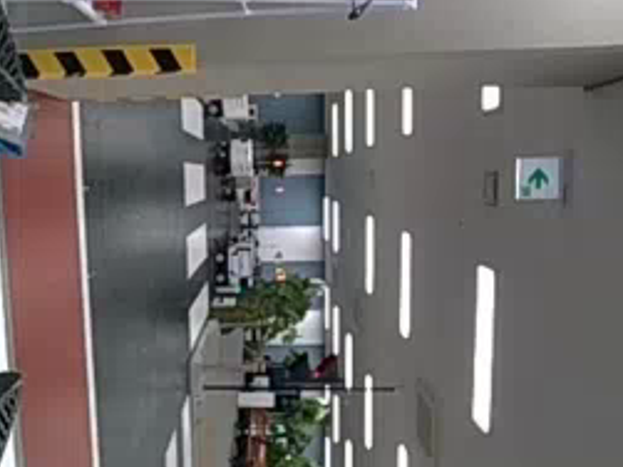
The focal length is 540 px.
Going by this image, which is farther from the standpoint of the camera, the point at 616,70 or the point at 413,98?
the point at 413,98

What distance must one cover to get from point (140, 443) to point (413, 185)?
4012 millimetres

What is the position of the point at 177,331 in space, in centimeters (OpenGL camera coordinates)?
(-151.7, -110.5, -590.9)

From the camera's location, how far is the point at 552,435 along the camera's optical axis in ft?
10.96

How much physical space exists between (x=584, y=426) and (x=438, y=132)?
3072mm

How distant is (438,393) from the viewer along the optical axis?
5475mm

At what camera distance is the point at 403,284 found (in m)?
6.57

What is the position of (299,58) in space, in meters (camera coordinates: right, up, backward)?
(-0.053, 0.654, -2.022)

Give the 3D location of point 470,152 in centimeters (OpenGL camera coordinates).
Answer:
(125.4, 65.0, -454.7)

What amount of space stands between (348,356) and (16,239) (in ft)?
22.72

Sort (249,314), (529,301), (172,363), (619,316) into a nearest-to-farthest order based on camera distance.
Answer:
(619,316)
(529,301)
(172,363)
(249,314)

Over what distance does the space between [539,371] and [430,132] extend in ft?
9.27

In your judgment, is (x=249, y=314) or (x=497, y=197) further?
(x=249, y=314)

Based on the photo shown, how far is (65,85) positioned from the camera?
2302 millimetres

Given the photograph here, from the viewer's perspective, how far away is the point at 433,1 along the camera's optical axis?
202.4 cm

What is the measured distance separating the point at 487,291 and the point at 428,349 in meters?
1.80

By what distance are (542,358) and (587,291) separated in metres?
0.66

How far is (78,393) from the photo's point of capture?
2.90 metres

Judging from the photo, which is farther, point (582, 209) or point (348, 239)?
point (348, 239)

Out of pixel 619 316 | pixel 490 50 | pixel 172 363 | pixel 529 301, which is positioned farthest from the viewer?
pixel 172 363

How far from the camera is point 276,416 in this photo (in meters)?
9.80

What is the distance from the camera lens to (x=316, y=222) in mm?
9531

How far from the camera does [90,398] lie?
120.89 inches
